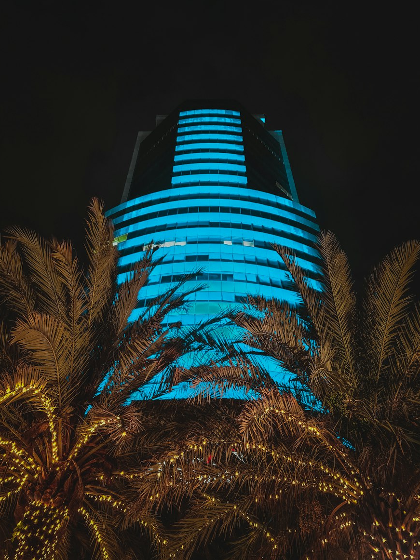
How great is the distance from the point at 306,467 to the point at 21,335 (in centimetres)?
538

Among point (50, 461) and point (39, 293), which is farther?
point (39, 293)

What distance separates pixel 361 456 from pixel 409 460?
70 centimetres

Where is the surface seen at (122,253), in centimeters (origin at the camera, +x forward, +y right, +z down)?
(3687, -831, -256)

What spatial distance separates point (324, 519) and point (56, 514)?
468 centimetres

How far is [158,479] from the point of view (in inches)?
265

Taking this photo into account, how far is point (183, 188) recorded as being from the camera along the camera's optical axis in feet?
133

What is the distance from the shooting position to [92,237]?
8.61m

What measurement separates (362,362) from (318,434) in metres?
1.77

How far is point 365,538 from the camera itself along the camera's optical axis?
6.82m

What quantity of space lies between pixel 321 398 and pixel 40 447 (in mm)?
5091

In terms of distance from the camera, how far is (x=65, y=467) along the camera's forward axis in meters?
6.92

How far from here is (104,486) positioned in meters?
7.60

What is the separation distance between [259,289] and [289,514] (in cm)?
2516

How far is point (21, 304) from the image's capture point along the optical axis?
27.6ft

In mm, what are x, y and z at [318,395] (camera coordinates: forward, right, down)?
(7161, 1950, 2081)

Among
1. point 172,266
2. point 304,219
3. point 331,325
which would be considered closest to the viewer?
point 331,325

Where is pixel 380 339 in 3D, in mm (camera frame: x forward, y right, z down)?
(7351, 3165, 1090)

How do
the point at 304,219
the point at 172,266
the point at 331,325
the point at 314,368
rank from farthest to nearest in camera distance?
the point at 304,219 → the point at 172,266 → the point at 331,325 → the point at 314,368

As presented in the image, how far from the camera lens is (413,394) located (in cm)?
700

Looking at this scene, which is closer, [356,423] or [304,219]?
[356,423]

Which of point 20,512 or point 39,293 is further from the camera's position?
point 39,293

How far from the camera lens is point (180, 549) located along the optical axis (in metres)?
7.03
